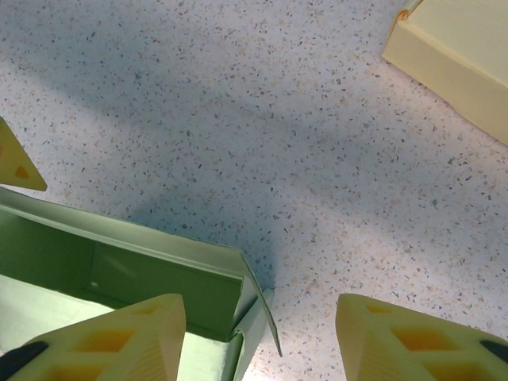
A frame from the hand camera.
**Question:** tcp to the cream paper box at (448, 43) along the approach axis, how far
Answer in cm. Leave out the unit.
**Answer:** 14

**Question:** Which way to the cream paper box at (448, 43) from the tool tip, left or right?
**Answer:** right

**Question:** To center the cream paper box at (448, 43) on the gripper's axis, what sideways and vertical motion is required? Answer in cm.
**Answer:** 12 to the right and 7 up

